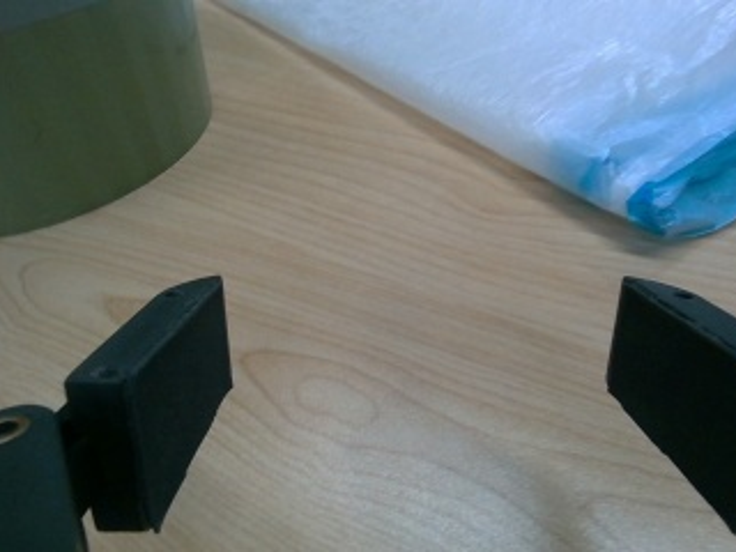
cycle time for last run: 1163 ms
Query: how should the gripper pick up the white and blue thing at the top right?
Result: Pinch a loose fold or edge gently so the thin film doesn't tear.
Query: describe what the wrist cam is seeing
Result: Two black gripper fingers are open over a light wood-grain surface, with a round olive-green object at the top left and crinkly white and blue plastic at the top right.
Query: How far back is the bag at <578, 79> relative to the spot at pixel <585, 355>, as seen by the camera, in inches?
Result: 3.0 inches
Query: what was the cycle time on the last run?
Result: 1163 ms
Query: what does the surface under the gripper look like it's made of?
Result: Light wood or wood-grain laminate
